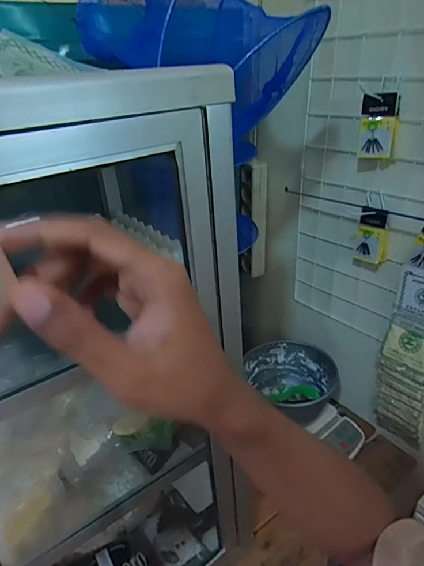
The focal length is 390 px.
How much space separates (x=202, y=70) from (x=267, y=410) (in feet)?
0.854

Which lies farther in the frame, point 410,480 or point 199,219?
point 410,480

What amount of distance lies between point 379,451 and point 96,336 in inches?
30.65

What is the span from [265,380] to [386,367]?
0.873ft

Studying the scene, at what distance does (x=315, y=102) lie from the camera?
709 mm

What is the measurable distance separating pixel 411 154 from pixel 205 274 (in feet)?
1.414

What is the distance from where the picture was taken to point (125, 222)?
543 mm

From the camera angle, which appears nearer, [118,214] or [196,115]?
[196,115]

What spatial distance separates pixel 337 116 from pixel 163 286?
0.627 m

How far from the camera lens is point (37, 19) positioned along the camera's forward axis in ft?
1.656

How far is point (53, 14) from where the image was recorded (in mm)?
503

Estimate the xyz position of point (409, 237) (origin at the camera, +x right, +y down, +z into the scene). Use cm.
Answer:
(32.7, -7.5, 65.1)

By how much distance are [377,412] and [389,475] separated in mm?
119

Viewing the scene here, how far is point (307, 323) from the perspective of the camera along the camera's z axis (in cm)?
90.9

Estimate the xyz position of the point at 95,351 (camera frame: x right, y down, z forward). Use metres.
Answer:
(-0.050, 0.030, 0.171)

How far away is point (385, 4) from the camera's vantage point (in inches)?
22.39

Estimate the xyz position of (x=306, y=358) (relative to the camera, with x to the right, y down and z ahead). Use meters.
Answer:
(0.208, 0.167, 0.868)

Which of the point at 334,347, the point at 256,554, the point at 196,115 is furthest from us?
the point at 334,347

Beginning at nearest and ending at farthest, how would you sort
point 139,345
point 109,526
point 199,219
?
point 139,345 < point 199,219 < point 109,526

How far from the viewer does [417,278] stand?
652 mm

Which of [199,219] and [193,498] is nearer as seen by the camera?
[199,219]

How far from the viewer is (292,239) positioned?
0.857m

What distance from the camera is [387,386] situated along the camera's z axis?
76.1cm
